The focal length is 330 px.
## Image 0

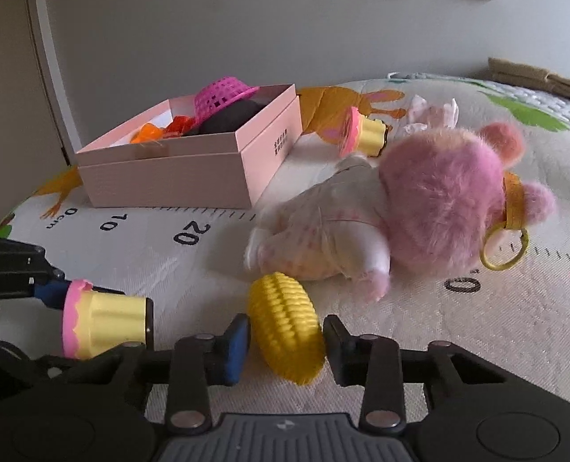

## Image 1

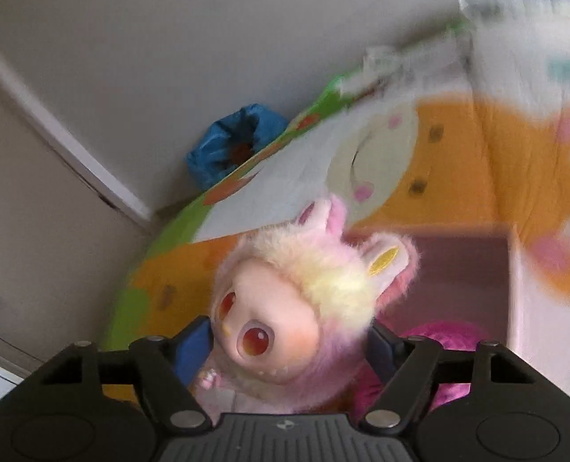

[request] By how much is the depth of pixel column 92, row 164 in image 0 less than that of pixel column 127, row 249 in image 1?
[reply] 1168 millimeters.
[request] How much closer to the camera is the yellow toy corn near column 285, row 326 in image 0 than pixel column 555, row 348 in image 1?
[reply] 21 millimeters.
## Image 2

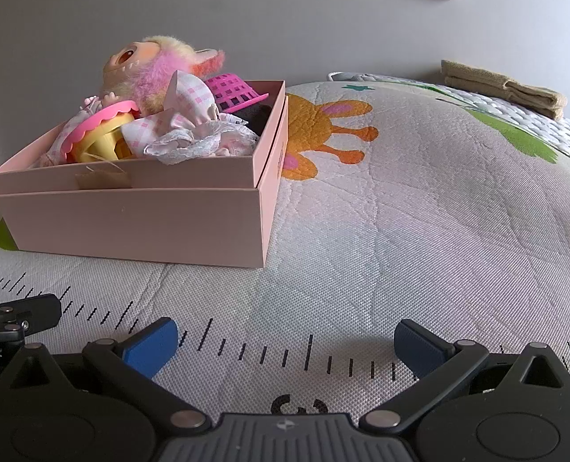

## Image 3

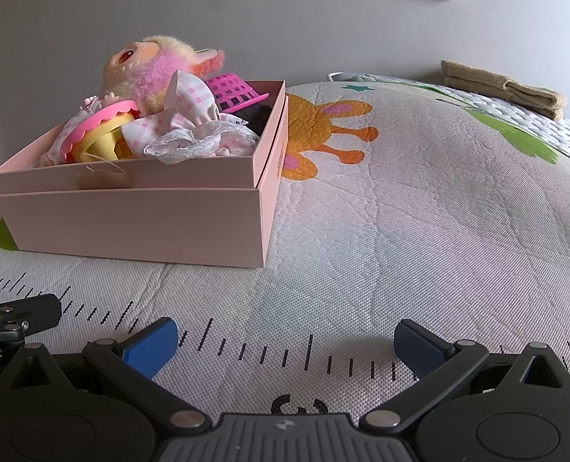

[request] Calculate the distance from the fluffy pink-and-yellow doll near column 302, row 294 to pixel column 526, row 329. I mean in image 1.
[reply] 165 millimeters.
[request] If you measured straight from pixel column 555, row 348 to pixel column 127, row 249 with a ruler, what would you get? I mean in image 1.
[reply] 1610 millimeters.
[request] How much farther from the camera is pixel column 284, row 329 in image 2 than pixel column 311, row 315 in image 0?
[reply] 25 millimeters.
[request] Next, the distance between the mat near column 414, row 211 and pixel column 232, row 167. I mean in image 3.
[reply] 151 millimeters.
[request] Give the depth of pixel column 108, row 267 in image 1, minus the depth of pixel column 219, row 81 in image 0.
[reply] 1060 millimeters.
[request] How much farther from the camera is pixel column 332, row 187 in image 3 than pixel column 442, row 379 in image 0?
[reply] 205 millimeters.
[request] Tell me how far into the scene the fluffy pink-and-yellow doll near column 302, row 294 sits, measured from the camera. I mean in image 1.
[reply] 119 millimeters.
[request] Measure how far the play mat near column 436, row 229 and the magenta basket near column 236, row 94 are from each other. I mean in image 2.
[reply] 168 millimeters.
